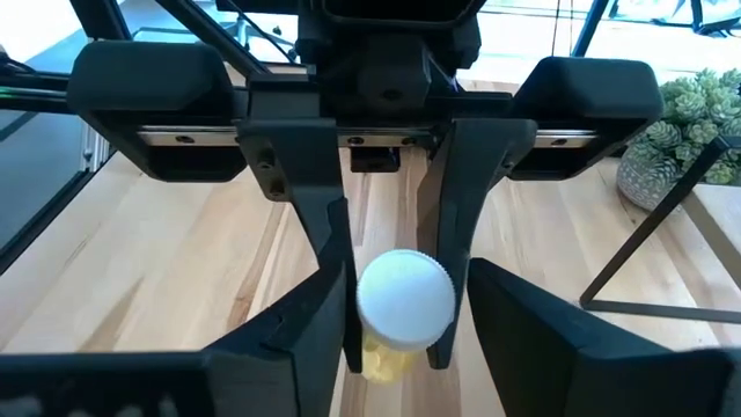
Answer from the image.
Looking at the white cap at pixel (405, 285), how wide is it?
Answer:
It's about 2.5 centimeters across.
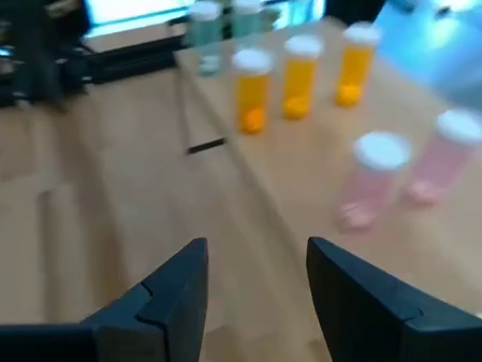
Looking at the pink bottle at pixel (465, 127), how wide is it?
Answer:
It's about 2.4 centimeters across.
